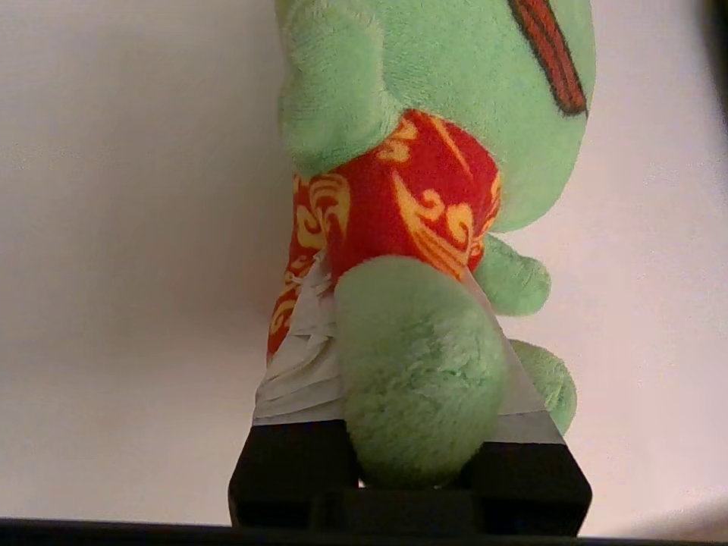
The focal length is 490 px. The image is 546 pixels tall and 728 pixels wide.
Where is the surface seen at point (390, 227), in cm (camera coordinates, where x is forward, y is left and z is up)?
(11.0, -0.6, 1.0)

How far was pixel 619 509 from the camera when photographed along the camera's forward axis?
24.5 centimetres

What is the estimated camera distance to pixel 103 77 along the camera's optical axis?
0.632 ft

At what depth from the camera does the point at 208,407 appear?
0.172 metres

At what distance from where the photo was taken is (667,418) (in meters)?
0.279

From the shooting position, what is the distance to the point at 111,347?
163 millimetres

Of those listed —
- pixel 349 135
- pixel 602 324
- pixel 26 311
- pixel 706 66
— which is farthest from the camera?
pixel 706 66

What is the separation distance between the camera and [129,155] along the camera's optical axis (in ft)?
0.616

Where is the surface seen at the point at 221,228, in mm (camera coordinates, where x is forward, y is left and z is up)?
(194, 57, 18)

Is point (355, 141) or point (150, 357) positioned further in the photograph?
point (150, 357)

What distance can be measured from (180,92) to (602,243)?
24.4 centimetres

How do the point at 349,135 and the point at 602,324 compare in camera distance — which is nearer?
the point at 349,135

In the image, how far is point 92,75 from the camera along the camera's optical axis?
19.1 cm

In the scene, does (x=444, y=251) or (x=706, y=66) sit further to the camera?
(x=706, y=66)

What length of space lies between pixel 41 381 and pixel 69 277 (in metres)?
0.036

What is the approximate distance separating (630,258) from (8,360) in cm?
31.7

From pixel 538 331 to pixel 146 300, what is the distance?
18.6 centimetres

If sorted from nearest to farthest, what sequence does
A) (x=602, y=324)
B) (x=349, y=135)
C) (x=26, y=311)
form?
1. (x=349, y=135)
2. (x=26, y=311)
3. (x=602, y=324)

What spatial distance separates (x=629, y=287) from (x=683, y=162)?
0.123 m

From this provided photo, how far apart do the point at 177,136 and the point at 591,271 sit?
23.0cm

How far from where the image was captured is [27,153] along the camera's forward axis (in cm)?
17.2

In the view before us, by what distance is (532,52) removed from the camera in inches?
4.99

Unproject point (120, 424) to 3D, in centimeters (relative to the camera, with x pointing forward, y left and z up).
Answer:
(15.8, 8.1, -5.0)
